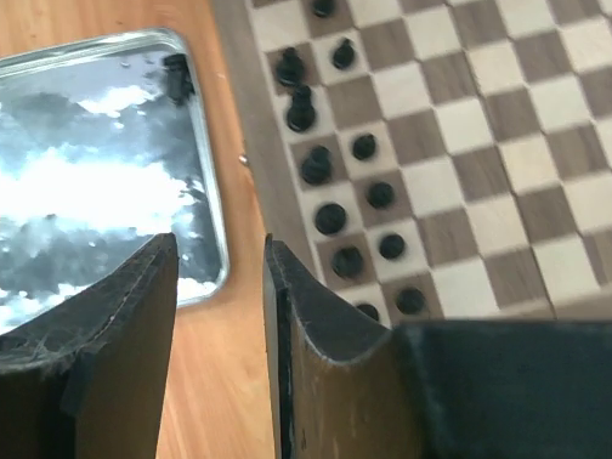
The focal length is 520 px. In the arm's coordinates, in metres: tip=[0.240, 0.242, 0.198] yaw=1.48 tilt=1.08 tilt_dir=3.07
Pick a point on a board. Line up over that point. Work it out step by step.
Board: pixel (538, 91)
Going straight down, the gripper lands at: (244, 272)
Error right in the image ≈ 0.178 m
Error up in the image ≈ 0.104 m
Image right, in the arm's axes = (cos(yaw), sin(yaw)) = (cos(1.48), sin(1.48)) = (0.091, 0.996)
Image up, in the arm's axes = (-sin(yaw), cos(yaw)) = (-0.996, 0.091)
Move = error right × image right + error up × image up = 0.178 × (0.091, 0.996) + 0.104 × (-0.996, 0.091) = (-0.087, 0.187) m
Target = tip + move = (0.240, 0.242) + (-0.087, 0.187) = (0.153, 0.429) m
Length of the move = √((-0.087)² + 0.187²) = 0.206 m
Lined up already (within 0.02 m)? 0.206 ≥ 0.02, so no
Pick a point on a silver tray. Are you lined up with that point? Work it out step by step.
Silver tray: pixel (71, 170)
Going straight down, the gripper lands at: (244, 272)
Error right in the image ≈ -0.115 m
Error up in the image ≈ 0.067 m
Image right, in the arm's axes = (cos(yaw), sin(yaw)) = (cos(1.48), sin(1.48)) = (0.091, 0.996)
Image up, in the arm's axes = (-sin(yaw), cos(yaw)) = (-0.996, 0.091)
Move = error right × image right + error up × image up = -0.115 × (0.091, 0.996) + 0.067 × (-0.996, 0.091) = (-0.077, -0.108) m
Target = tip + move = (0.240, 0.242) + (-0.077, -0.108) = (0.163, 0.134) m
Length of the move = √((-0.077)² + (-0.108)²) = 0.133 m
Lined up (within 0.02 m)? 0.133 ≥ 0.02, so no
